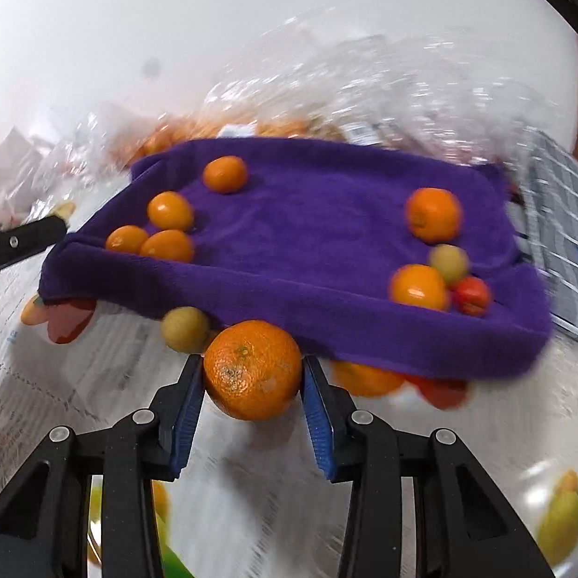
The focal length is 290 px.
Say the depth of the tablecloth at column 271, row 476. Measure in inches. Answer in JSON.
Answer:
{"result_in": 4.2}
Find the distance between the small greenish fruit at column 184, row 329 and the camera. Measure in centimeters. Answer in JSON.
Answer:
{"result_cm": 14.4}
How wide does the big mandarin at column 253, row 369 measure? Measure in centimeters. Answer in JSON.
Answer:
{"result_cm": 3.7}
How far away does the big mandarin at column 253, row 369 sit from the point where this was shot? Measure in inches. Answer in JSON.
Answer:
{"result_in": 3.9}
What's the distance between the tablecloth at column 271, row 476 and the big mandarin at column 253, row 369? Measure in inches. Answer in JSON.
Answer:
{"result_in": 2.2}
